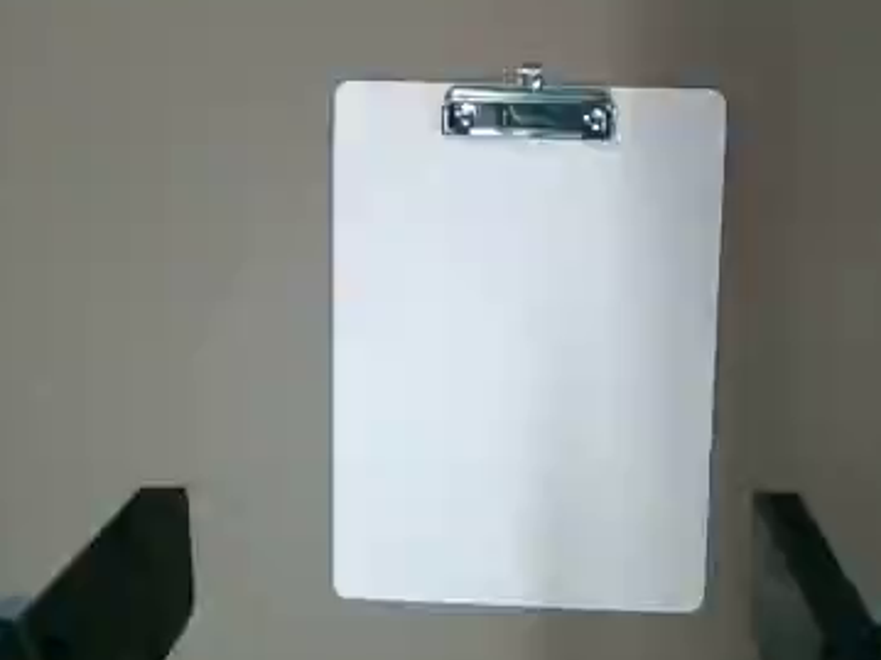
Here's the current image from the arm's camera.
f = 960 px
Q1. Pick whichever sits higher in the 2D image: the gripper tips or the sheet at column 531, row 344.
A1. The sheet at column 531, row 344

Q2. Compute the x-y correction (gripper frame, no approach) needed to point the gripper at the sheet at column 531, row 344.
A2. Right 0.2 in, down 3.4 in

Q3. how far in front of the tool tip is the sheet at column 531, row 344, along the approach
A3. 15.5 in

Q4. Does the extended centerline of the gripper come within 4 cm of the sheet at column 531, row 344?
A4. No

